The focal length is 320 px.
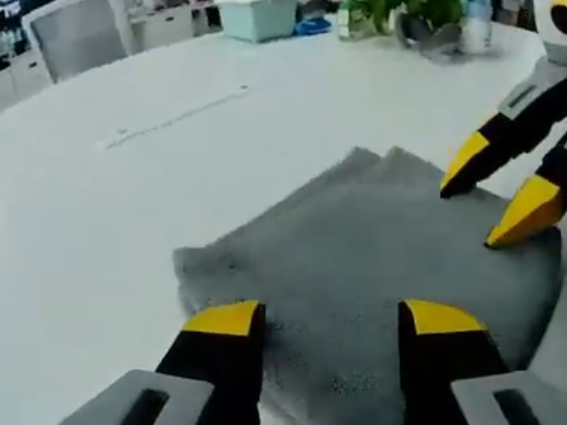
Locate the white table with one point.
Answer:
[70,229]

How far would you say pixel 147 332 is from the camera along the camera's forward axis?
0.583 ft

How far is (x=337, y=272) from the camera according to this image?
170 millimetres

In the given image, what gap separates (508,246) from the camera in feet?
0.491

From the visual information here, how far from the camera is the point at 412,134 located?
32.6cm

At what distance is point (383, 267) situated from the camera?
0.165m

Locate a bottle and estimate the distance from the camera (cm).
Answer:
[477,15], 54.3 cm

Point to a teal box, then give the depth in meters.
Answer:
(258, 14), 0.710 meters

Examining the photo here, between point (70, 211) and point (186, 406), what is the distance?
292 mm

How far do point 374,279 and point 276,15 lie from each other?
80.2 cm

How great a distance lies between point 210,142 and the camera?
0.349 meters

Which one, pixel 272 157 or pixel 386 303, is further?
pixel 272 157

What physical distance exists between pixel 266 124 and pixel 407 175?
20.5cm

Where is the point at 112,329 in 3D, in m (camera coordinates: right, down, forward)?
(-0.114, 0.079, 0.178)

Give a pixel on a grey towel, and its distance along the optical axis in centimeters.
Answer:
[356, 259], 17.3 centimeters

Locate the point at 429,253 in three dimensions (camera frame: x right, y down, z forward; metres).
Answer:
(0.078, 0.025, 0.162)

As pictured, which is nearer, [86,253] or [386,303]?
[386,303]

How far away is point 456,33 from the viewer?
1.770ft

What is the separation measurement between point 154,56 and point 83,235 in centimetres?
69.8

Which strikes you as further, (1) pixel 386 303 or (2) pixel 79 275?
(2) pixel 79 275

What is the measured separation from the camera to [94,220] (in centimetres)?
26.0
